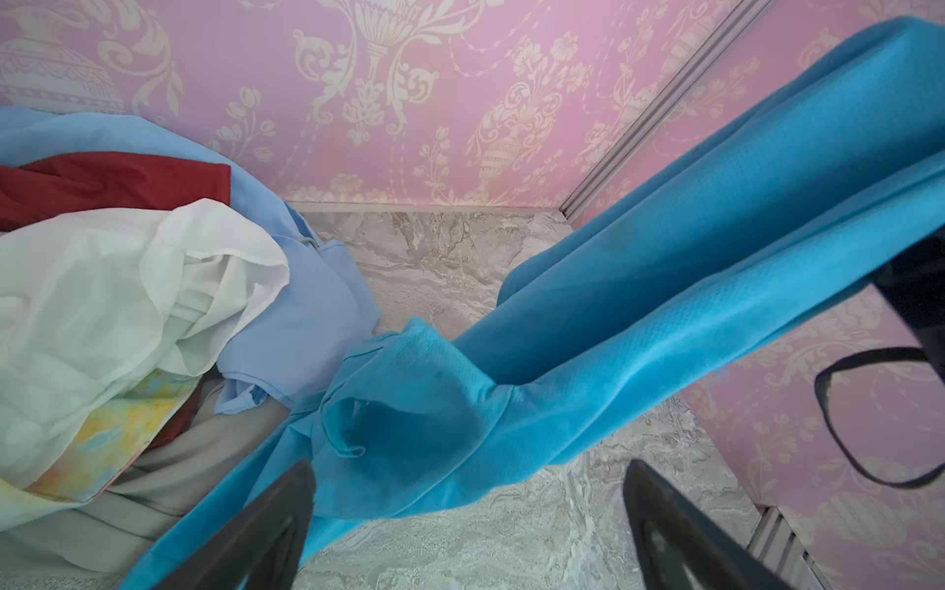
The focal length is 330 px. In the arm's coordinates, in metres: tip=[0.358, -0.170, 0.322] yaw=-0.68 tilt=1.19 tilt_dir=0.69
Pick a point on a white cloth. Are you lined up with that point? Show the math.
White cloth: pixel (129, 289)
Where the gripper would land if lowered straight down: (319, 548)
Gap right in the picture ≈ -0.191 m
Gap up in the picture ≈ 0.144 m
Picture right, in the arm's axes = (cos(yaw), sin(yaw)) = (cos(-0.68), sin(-0.68)) = (0.778, -0.629)
Picture up, in the arm's axes = (-sin(yaw), cos(yaw)) = (0.629, 0.778)
Move = gap right × picture right + gap up × picture up = -0.191 × (0.778, -0.629) + 0.144 × (0.629, 0.778) = (-0.058, 0.232) m
Target = tip + move = (0.358, -0.170) + (-0.058, 0.232) = (0.300, 0.062) m
Distance to move = √((-0.058)² + 0.232²) = 0.239 m
Lined up (within 0.02 m)? 0.239 ≥ 0.02, so no
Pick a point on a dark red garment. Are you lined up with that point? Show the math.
Dark red garment: pixel (129, 187)
Where the gripper would land if lowered straight down: (319, 548)
Gap right in the picture ≈ -0.256 m
Gap up in the picture ≈ 0.261 m
Picture right, in the arm's axes = (cos(yaw), sin(yaw)) = (cos(-0.68), sin(-0.68)) = (0.778, -0.629)
Picture up, in the arm's axes = (-sin(yaw), cos(yaw)) = (0.629, 0.778)
Move = gap right × picture right + gap up × picture up = -0.256 × (0.778, -0.629) + 0.261 × (0.629, 0.778) = (-0.035, 0.364) m
Target = tip + move = (0.358, -0.170) + (-0.035, 0.364) = (0.323, 0.194) m
Distance to move = √((-0.035)² + 0.364²) = 0.366 m
Lined up (within 0.02 m)? 0.366 ≥ 0.02, so no
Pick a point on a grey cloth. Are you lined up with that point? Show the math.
Grey cloth: pixel (93, 539)
Where the gripper would land if lowered straight down: (319, 548)
Gap right in the picture ≈ -0.155 m
Gap up in the picture ≈ 0.001 m
Picture right, in the arm's axes = (cos(yaw), sin(yaw)) = (cos(-0.68), sin(-0.68)) = (0.778, -0.629)
Picture up, in the arm's axes = (-sin(yaw), cos(yaw)) = (0.629, 0.778)
Move = gap right × picture right + gap up × picture up = -0.155 × (0.778, -0.629) + 0.001 × (0.629, 0.778) = (-0.120, 0.098) m
Target = tip + move = (0.358, -0.170) + (-0.120, 0.098) = (0.238, -0.072) m
Distance to move = √((-0.120)² + 0.098²) = 0.155 m
Lined up (within 0.02 m)? 0.155 ≥ 0.02, so no
